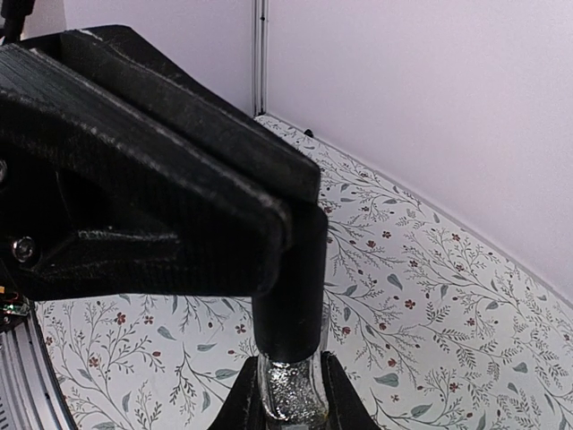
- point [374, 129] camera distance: 25.0 inches
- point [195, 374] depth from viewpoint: 13.0 inches
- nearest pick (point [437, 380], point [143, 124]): Point [143, 124]
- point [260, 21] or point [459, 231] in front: Point [459, 231]
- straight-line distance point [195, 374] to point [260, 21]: 31.5 inches
